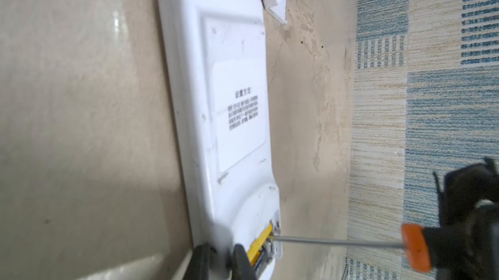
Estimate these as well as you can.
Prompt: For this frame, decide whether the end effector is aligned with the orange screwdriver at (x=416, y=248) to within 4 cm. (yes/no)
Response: no

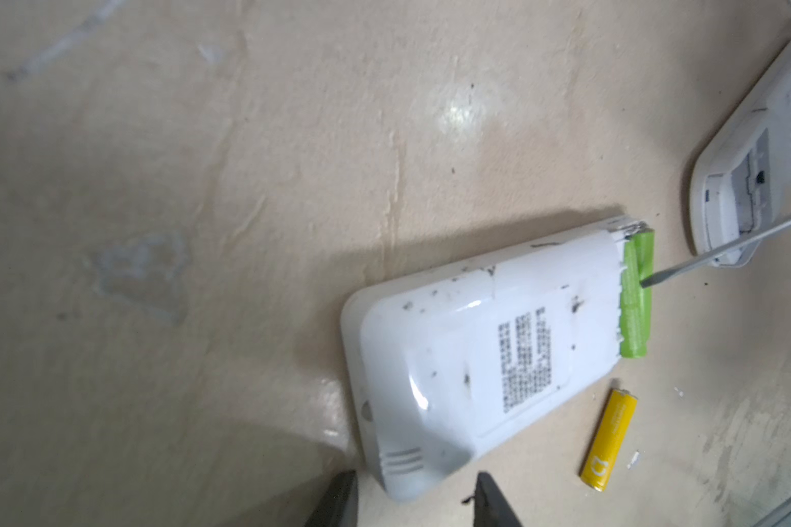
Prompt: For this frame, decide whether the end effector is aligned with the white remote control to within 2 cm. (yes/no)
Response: no

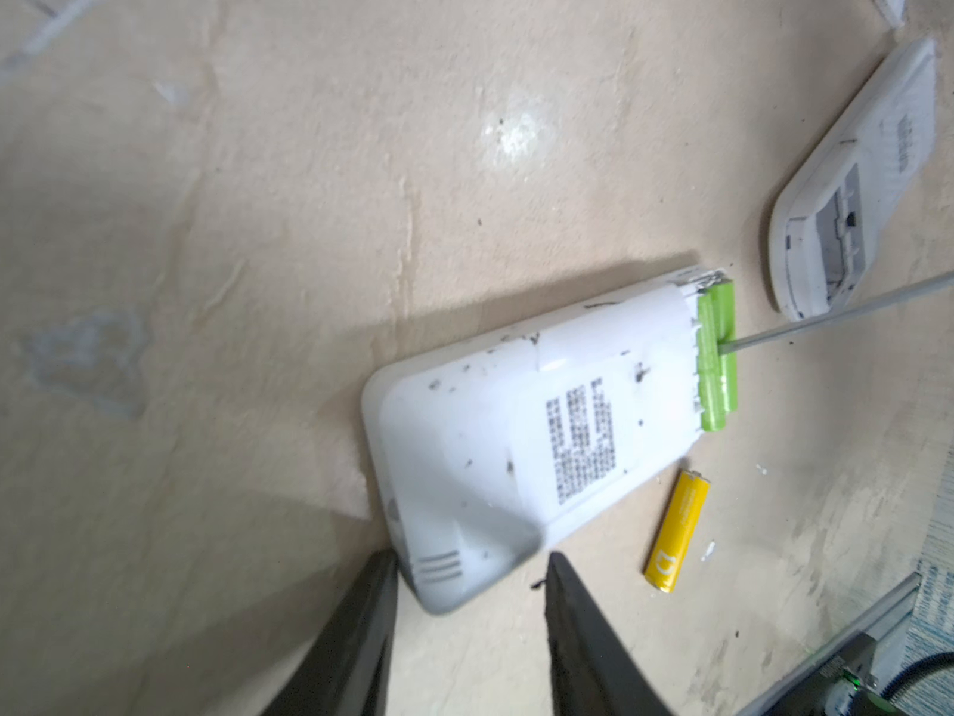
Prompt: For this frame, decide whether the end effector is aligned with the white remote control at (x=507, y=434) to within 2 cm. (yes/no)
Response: no

